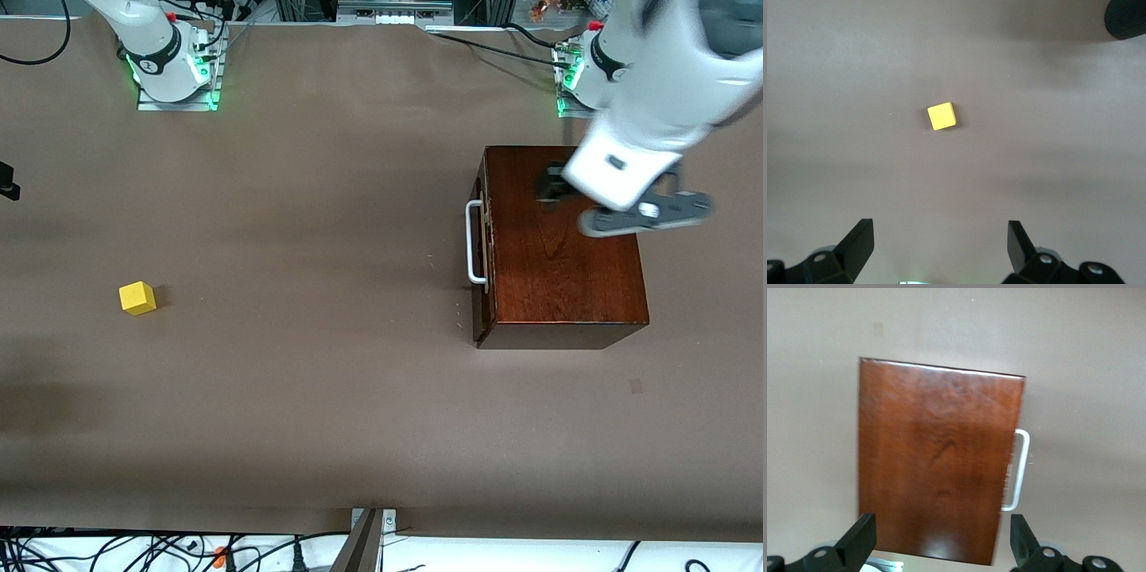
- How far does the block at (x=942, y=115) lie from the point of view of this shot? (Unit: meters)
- 0.488 meters or so.
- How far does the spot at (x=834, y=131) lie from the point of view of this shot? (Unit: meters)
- 0.555 meters or so.
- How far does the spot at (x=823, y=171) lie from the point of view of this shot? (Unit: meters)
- 0.581 meters or so.
